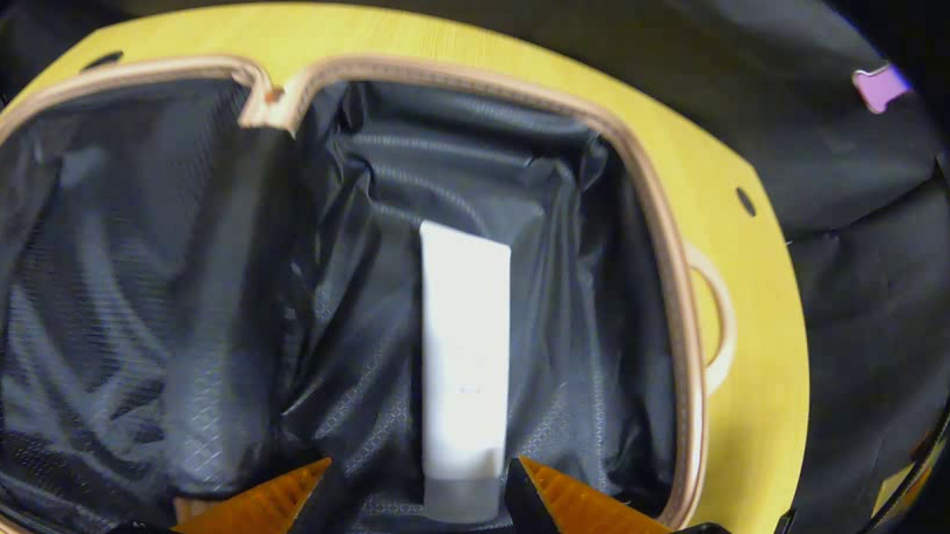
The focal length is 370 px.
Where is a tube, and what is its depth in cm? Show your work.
Pixel: (466, 260)
Edge pixels: (423, 372), (507, 372)
Size in the image = 507 - 423 = 84 px
Real size ≈ 4.2 cm
Distance = focal length · real size / size in the image = 370 · 4.2 / 84 = 18.5 cm
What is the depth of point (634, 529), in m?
0.08
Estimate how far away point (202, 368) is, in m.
0.10
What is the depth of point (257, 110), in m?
0.13
